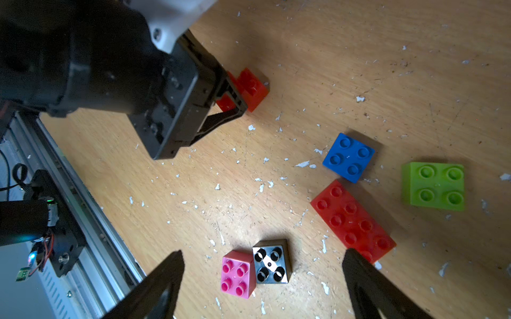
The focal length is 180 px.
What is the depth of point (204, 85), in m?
0.099
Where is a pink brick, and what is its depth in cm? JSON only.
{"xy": [238, 271], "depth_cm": 17.6}
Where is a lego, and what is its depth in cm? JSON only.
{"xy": [352, 224], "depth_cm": 15.0}
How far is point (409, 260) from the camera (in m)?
0.149
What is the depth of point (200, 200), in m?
0.227
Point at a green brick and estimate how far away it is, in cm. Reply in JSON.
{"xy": [433, 184], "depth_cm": 13.4}
